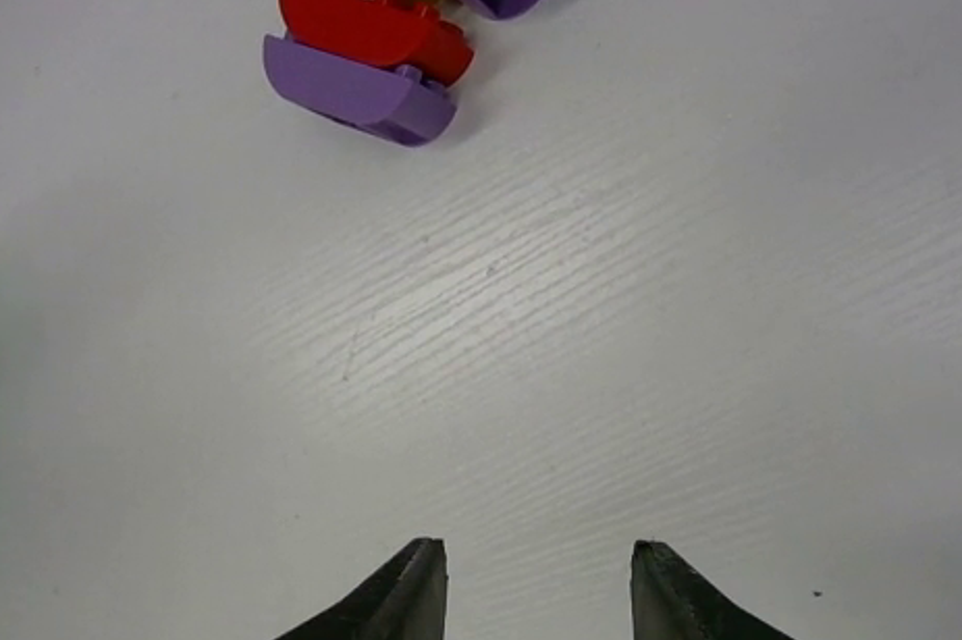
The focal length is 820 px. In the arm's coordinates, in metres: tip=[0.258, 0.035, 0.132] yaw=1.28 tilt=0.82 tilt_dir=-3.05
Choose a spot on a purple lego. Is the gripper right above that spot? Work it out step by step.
Purple lego: pixel (391, 104)
Going straight down, the gripper lands at: (691, 462)
Error right in the image ≈ -0.093 m
Error up in the image ≈ 0.118 m
Image right, in the arm's axes = (cos(yaw), sin(yaw)) = (cos(1.28), sin(1.28)) = (0.287, 0.958)
Image up, in the arm's axes = (-sin(yaw), cos(yaw)) = (-0.958, 0.287)
Move = error right * image right + error up * image up = -0.093 * (0.287, 0.958) + 0.118 * (-0.958, 0.287) = (-0.140, -0.055) m
Goal = tip + move = (0.258, 0.035) + (-0.140, -0.055) = (0.118, -0.020) m
Distance to move = sqrt((-0.140)^2 + (-0.055)^2) = 0.150 m
Lined up (within 0.02 m)? 0.150 >= 0.02, so no
